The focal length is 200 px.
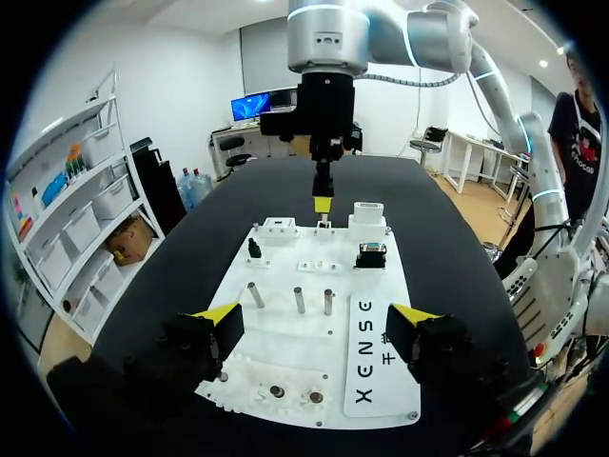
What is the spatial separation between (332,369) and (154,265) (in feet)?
1.192

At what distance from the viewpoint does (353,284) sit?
24.9 cm

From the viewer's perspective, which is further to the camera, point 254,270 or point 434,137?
point 434,137

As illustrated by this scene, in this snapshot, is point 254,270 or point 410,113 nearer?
point 254,270

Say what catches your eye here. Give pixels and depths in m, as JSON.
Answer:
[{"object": "board", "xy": [286, 353], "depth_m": 0.179}]

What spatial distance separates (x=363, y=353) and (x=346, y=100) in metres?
0.267

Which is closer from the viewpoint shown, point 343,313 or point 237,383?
point 237,383

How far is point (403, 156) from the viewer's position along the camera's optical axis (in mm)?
2735

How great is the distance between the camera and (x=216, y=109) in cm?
220.0

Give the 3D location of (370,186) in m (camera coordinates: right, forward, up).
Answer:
(0.149, 0.504, 0.123)

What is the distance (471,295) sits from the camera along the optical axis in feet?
0.692

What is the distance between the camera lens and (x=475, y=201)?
6.483 feet

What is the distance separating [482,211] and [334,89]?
8.462ft

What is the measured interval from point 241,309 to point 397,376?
0.161m

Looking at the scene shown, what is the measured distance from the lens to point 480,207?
1863mm

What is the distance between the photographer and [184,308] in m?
0.224

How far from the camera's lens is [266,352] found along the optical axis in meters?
0.179

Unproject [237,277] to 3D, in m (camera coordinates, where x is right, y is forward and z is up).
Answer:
(-0.109, 0.267, -0.064)
